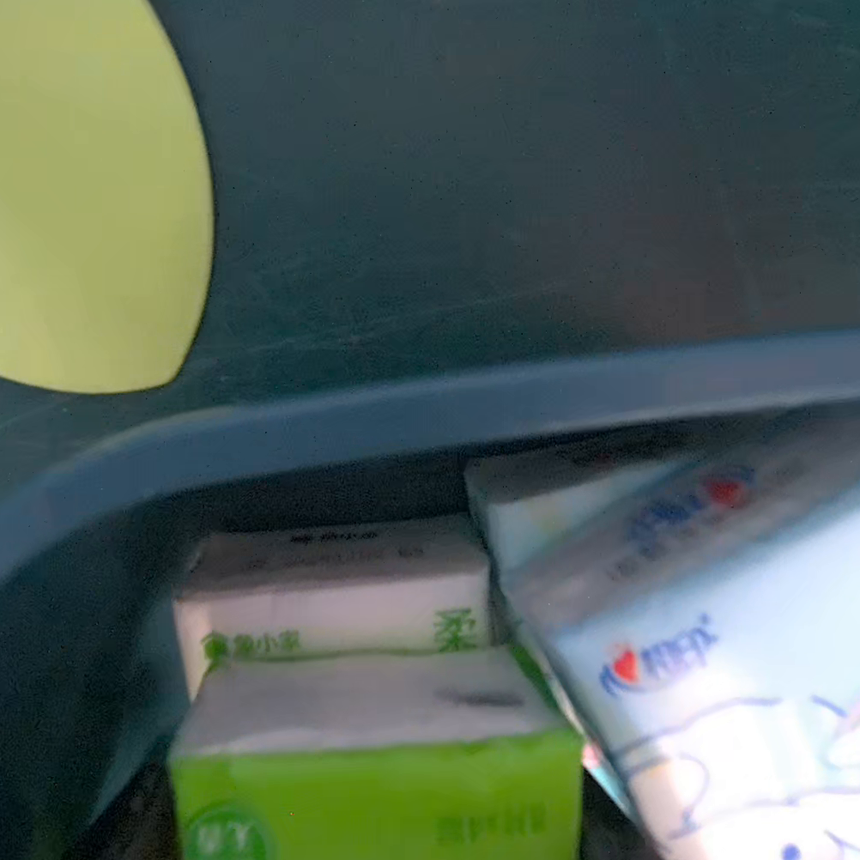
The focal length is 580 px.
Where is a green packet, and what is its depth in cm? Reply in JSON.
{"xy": [379, 782], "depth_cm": 7.3}
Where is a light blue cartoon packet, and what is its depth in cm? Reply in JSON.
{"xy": [774, 618], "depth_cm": 6.8}
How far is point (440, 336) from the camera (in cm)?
11.1
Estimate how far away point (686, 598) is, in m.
0.069
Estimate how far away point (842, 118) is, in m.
0.102
